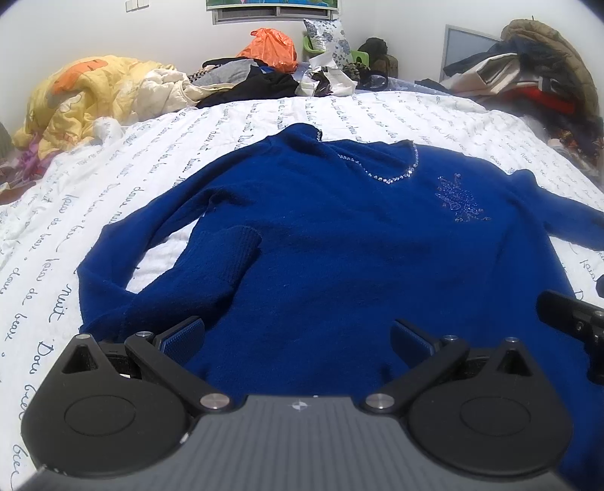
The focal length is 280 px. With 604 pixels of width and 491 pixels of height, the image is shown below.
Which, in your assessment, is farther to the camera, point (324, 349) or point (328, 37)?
point (328, 37)

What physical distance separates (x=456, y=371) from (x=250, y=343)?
128 mm

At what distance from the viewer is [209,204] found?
28.6 cm

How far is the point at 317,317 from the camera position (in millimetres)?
185

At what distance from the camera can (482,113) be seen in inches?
25.97

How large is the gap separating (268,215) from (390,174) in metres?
0.17

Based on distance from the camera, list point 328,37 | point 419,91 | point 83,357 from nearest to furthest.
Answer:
point 83,357 → point 419,91 → point 328,37

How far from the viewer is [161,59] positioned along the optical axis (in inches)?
60.65

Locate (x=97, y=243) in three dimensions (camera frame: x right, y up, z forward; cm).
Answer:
(-20.0, 1.1, 23.0)

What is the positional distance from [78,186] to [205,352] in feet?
1.32

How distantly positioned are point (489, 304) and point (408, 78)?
9.477 ft

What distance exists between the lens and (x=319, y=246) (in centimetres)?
23.6

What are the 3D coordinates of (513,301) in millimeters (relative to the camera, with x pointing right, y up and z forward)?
(182, -39, 183)

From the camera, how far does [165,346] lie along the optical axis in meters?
0.10

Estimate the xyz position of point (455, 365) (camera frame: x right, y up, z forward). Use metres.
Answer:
(0.051, -0.036, 0.075)

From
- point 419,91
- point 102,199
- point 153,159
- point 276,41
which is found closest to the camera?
point 102,199

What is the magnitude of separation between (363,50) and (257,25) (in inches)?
43.09

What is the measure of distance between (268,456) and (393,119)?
62.3 cm

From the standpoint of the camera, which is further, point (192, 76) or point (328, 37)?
point (328, 37)

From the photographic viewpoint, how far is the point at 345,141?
40.7 centimetres

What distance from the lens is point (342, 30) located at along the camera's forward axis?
1945 millimetres

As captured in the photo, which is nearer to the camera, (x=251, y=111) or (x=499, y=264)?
(x=499, y=264)

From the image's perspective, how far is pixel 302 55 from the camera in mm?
2058
